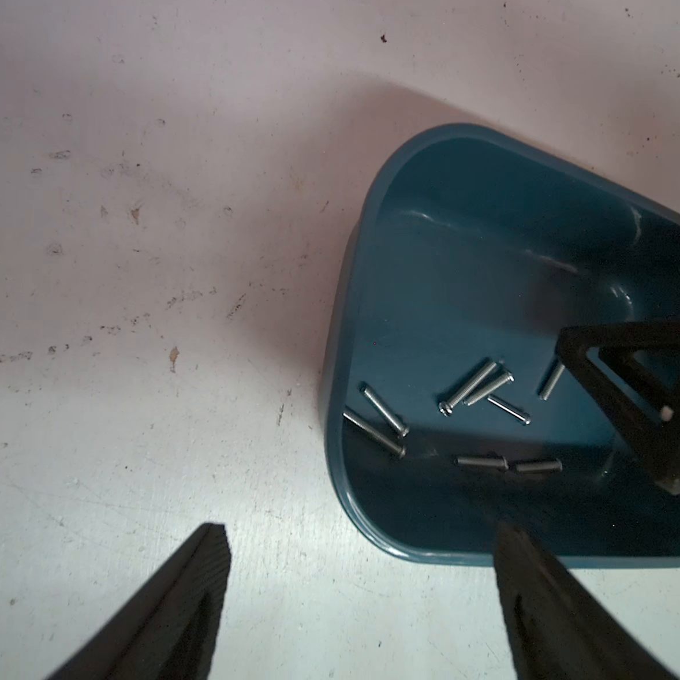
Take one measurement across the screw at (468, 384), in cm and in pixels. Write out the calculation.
Real size ≈ 4.4 cm
Endpoints: (441, 412), (493, 360)
Size in pixels = √((493 - 441)² + (412 - 360)²) = 74 px
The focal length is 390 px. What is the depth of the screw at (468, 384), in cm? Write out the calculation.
Depth = focal length · real size / size in pixels = 390 · 4.4 / 74 = 23.2 cm
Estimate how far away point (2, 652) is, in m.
0.160
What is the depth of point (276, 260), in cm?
19.5
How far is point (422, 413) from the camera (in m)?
0.220
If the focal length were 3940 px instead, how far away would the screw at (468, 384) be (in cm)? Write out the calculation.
Depth = focal length · real size / size in pixels = 3940 · 4.4 / 74 = 234.3 cm
